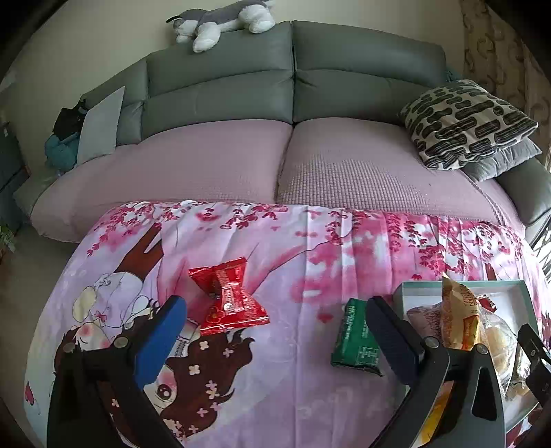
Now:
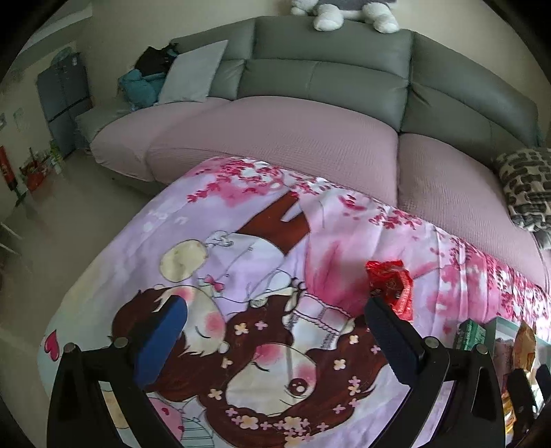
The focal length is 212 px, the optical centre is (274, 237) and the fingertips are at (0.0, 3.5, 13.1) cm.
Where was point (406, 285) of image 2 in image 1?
[225, 284]
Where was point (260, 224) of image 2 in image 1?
[128, 260]
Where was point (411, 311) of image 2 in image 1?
[255, 308]
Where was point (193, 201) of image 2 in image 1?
[90, 254]
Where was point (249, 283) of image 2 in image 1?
[121, 311]
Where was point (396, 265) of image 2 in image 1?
[228, 265]
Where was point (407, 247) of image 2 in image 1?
[263, 240]
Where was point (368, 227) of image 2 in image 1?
[218, 234]
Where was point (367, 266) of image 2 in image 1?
[190, 274]
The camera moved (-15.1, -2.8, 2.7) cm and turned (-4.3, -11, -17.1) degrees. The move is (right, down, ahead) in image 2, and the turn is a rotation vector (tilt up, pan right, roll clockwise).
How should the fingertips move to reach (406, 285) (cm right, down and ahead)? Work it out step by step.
In image 1: (225, 284)
Lens distortion: too large to triangulate
Estimated depth ≈ 18.0 cm
Right of the camera ≈ 13.3 cm
Down from the camera ≈ 4.9 cm
Offset = (right, down, depth) − fingertips = (13.3, 4.9, 18.0) − (0.0, 3.5, 13.1) = (13.3, 1.4, 4.9) cm
Between the fingers? no
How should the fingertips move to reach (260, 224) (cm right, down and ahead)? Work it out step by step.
In image 1: (128, 260)
Lens distortion: too large to triangulate
Estimated depth ≈ 28.7 cm
Right of the camera = (x − centre x) × depth / focal length = (260 − 274) × 28.7 / 212 = -1.9 cm
Down from the camera = (y − centre y) × depth / focal length = (224 − 237) × 28.7 / 212 = -1.8 cm
Offset = (right, down, depth) − fingertips = (-1.9, -1.8, 28.7) − (0.0, 3.5, 13.1) = (-1.9, -5.3, 15.6) cm
Between the fingers? no
